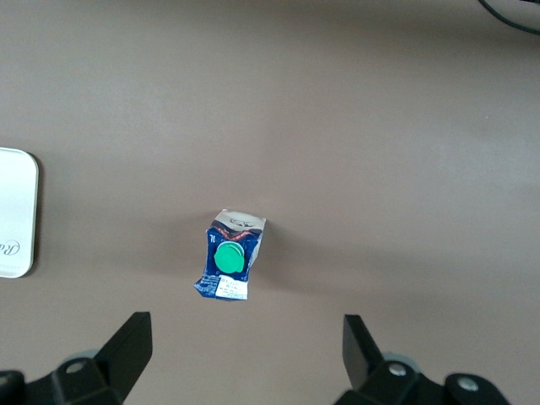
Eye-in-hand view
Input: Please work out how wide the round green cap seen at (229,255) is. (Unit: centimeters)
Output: Somewhere near 3.1 cm.
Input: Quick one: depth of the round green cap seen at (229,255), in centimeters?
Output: Estimated at 34.6 cm.
